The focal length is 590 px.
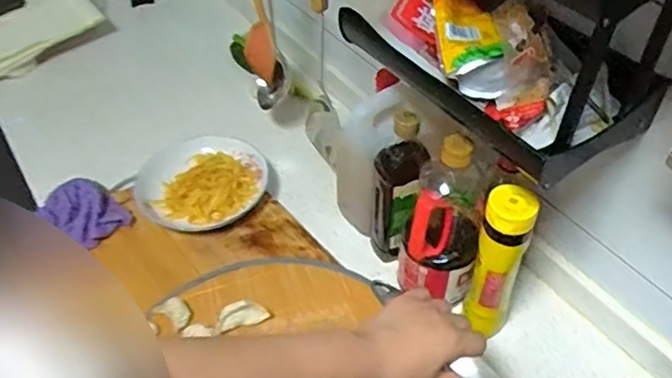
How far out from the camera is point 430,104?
775 mm

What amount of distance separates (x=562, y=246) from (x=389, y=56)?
32.9 centimetres

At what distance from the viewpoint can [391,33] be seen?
0.566m

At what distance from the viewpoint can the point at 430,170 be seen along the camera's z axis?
695mm

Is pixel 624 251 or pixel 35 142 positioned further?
pixel 35 142

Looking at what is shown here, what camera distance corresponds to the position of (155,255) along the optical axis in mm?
853

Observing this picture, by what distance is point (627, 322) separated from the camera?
2.290 feet

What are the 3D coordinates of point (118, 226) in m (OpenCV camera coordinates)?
(-0.321, 0.056, 0.883)

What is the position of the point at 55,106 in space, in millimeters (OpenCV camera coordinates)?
(-619, -183, 1320)

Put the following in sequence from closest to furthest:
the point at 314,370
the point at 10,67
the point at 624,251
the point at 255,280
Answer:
the point at 314,370 → the point at 624,251 → the point at 255,280 → the point at 10,67

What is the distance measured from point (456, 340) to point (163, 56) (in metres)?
1.058

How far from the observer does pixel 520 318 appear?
2.521ft

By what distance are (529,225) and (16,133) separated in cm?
117.7

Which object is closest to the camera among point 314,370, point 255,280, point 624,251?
point 314,370

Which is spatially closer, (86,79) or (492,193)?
(492,193)

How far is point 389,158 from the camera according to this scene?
0.743 meters

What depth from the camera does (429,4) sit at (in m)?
0.610

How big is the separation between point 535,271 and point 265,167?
1.398 feet

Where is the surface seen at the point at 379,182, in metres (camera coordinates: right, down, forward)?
(0.058, -0.008, 0.787)

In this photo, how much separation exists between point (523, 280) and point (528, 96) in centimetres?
35.2

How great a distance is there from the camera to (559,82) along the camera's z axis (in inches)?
20.87

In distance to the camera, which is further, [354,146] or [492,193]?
[354,146]

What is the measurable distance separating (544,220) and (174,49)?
3.073 feet
